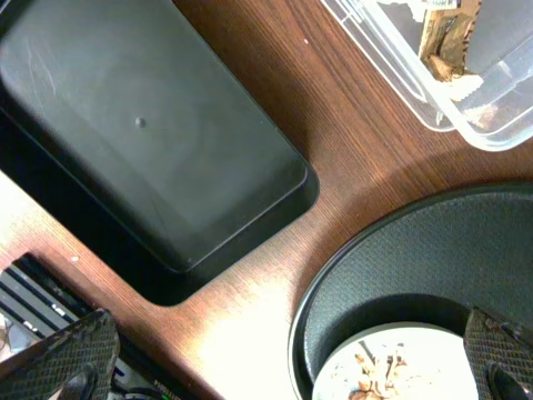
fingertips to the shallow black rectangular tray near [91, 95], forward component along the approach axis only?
22.8 cm
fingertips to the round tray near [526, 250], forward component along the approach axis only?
19.9 cm
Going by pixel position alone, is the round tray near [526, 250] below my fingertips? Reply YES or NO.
NO
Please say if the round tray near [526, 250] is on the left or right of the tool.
right
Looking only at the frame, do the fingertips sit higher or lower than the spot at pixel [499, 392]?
higher
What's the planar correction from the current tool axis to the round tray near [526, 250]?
right by 21.1 cm, down by 11.0 cm
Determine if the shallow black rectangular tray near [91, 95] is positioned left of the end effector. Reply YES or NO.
YES
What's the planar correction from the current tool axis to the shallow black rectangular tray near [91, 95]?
left by 16.3 cm, up by 2.1 cm
